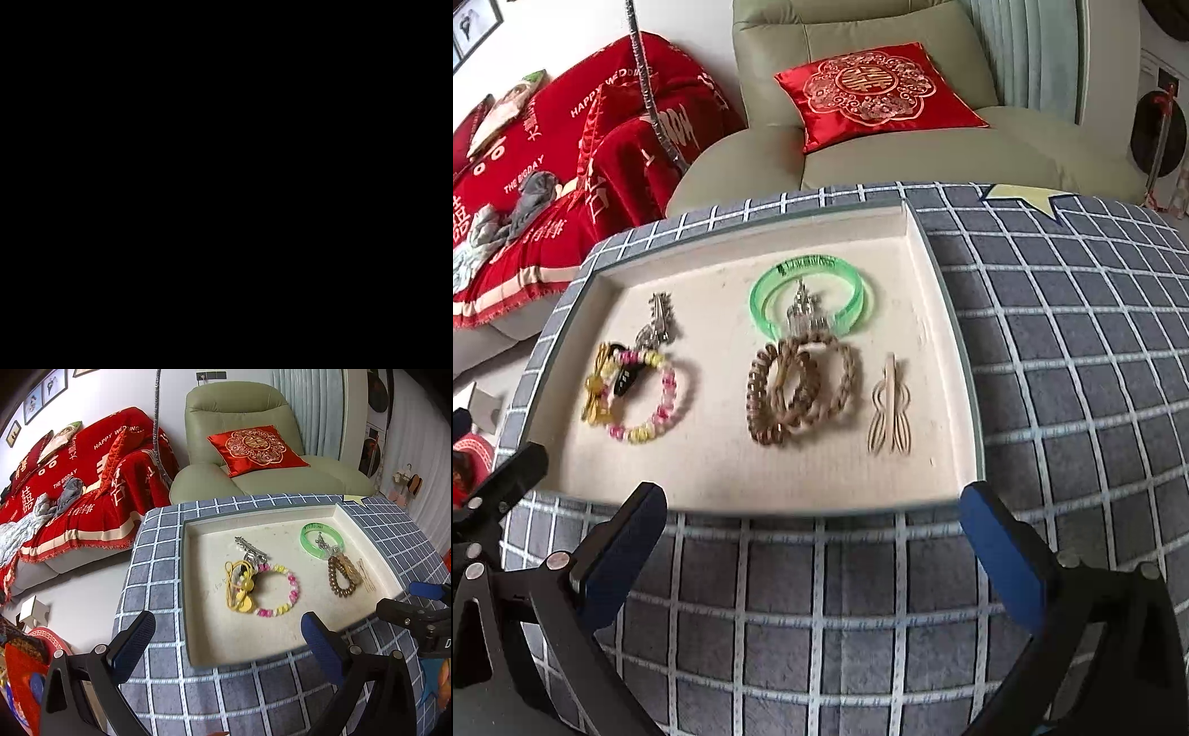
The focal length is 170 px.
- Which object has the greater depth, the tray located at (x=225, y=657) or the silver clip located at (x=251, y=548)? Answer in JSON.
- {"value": "silver clip"}
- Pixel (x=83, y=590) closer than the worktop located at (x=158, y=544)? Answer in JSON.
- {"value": false}
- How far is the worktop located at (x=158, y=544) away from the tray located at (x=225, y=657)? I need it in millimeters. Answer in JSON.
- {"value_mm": 210}
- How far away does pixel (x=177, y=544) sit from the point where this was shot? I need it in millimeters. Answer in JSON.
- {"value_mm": 276}
